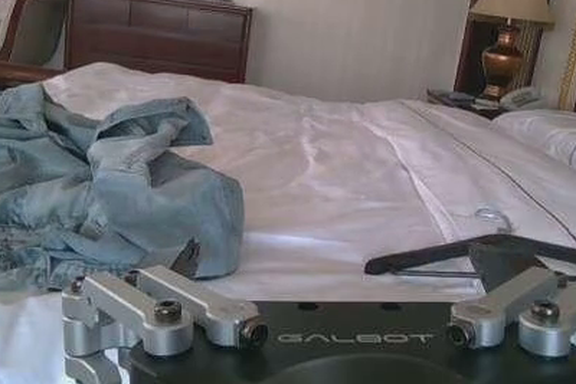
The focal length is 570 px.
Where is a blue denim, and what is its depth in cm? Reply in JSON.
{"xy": [9, 192], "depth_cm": 72.8}
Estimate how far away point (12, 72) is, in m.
2.06
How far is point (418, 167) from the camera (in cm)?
128.4
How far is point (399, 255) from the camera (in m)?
0.85
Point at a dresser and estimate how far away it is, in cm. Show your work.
Pixel: (137, 29)
Edge pixels: (68, 25), (248, 40)
Size in the image = √((248 - 68)² + (40 - 25)²) = 181 px
True size ≈ 115.6 cm
Distance from the camera = focal length · true size / size in the image = 570 · 115.6 / 181 = 364.0 cm
